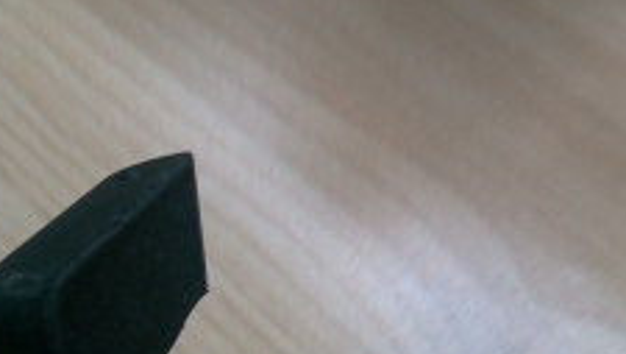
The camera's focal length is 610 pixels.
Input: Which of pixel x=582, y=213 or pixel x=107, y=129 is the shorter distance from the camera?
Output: pixel x=582, y=213
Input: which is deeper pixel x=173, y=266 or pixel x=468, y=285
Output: pixel x=468, y=285
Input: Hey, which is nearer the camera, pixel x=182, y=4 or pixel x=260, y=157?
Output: pixel x=260, y=157
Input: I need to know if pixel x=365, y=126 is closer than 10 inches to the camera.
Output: yep
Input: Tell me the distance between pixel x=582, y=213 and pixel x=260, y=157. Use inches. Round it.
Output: 4 inches
